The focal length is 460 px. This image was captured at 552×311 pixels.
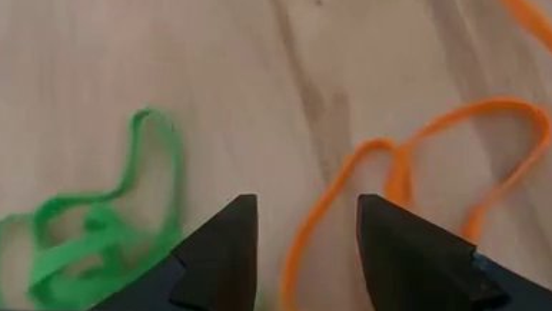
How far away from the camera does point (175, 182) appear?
149 millimetres

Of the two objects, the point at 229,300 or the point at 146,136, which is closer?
the point at 229,300

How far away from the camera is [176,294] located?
2.42 inches

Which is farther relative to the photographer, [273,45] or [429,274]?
[273,45]

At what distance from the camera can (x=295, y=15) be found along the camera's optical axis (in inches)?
6.13

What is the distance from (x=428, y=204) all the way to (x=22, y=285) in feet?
0.438

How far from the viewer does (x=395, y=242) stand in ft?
0.275

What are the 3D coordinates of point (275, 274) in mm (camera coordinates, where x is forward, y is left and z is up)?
(139, 0, -35)

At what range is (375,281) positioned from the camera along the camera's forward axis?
9.6 centimetres

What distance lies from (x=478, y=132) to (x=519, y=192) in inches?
0.80

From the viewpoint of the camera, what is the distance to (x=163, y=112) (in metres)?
0.157

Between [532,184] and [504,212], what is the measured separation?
0.45 inches

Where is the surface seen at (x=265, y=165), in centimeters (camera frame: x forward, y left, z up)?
(14.7, 0.4, -0.3)

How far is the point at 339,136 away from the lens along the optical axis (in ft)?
0.474

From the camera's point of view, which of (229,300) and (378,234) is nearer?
(229,300)

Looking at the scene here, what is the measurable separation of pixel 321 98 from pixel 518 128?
5.8 centimetres

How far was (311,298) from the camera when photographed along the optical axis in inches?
5.34
